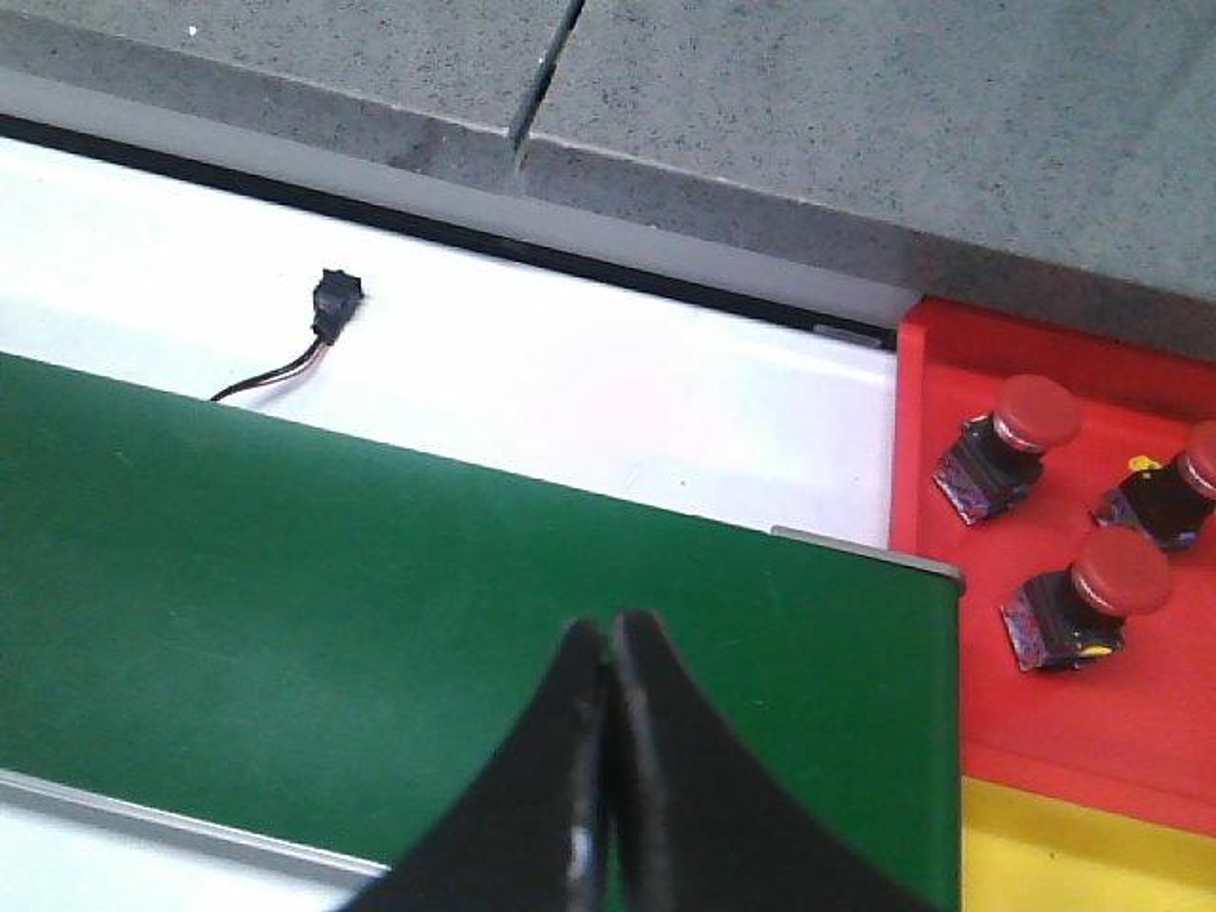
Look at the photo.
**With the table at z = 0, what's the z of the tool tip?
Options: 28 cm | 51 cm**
28 cm

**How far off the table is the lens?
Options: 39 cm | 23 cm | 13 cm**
39 cm

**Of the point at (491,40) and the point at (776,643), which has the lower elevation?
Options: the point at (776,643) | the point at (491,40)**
the point at (776,643)

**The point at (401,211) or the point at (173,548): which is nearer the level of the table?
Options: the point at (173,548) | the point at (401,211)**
the point at (401,211)

